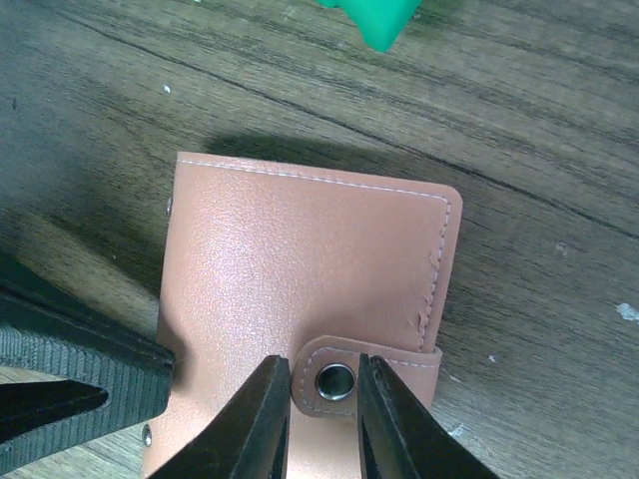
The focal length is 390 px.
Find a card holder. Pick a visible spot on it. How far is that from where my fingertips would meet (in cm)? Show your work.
Where the fingertips would meet: pixel (323, 380), depth ≈ 9.5 cm
Card holder: pixel (316, 266), depth ≈ 10.2 cm
Forward = object depth − fingertip depth = 10.2 − 9.5 = 0.7 cm
Right of the fingertips ≈ -0.2 cm
Down from the fingertips ≈ -2.7 cm
Total distance = √(forward² + right² + down²) = √(0.7² + (-0.2)² + (-2.7)²) = 2.8 cm
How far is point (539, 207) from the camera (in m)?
0.108
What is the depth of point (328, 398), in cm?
10.2
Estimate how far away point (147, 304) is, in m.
0.131
